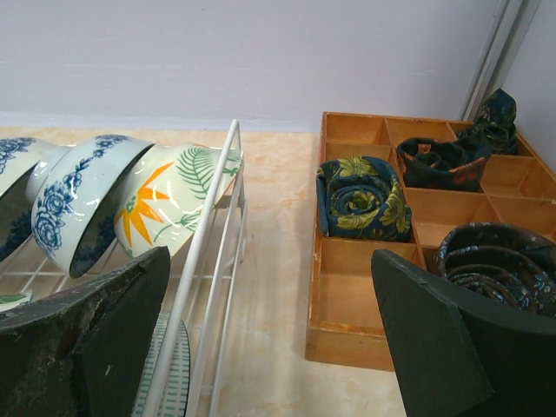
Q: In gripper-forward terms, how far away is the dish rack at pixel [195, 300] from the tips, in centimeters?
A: 5.4 cm
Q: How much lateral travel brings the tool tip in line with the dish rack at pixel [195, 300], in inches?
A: left by 2.7 in
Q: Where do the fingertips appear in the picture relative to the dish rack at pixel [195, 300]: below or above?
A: above
